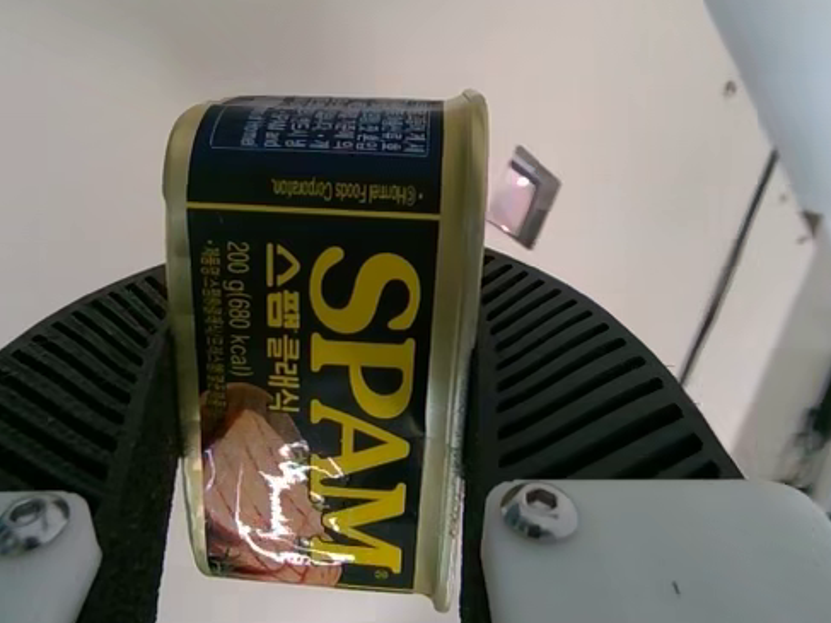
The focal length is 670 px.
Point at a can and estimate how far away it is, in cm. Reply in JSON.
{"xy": [328, 215], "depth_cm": 9.8}
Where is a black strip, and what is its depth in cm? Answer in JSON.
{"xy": [772, 163], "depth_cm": 72.3}
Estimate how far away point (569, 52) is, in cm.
42.8
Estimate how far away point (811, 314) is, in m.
0.994
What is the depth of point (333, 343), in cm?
10.3
